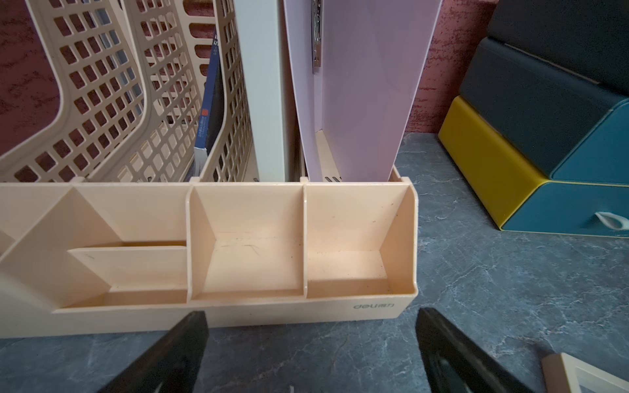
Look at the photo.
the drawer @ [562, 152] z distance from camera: 8.1 in
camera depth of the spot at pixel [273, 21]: 4.0 in
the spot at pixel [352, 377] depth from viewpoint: 6.4 in
